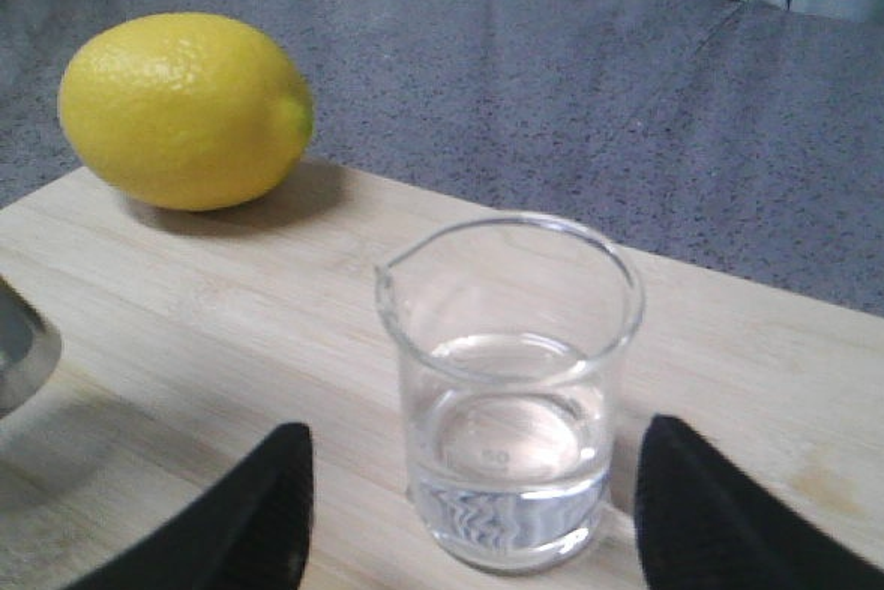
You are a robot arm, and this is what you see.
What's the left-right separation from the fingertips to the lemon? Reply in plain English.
Estimate: 8.9 cm left.
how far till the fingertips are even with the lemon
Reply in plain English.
12.9 cm or so.
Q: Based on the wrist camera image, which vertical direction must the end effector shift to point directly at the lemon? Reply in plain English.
The answer is up.
